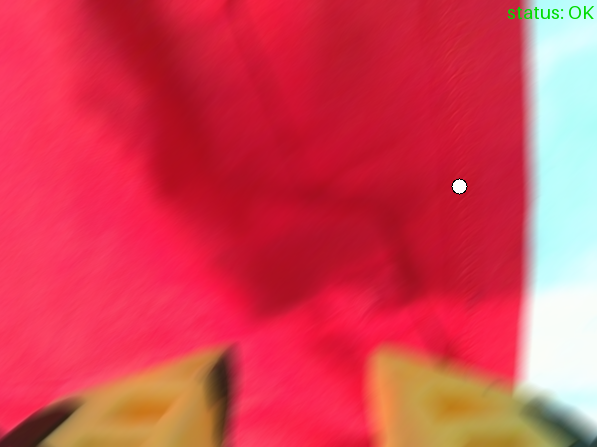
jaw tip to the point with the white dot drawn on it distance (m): 0.062
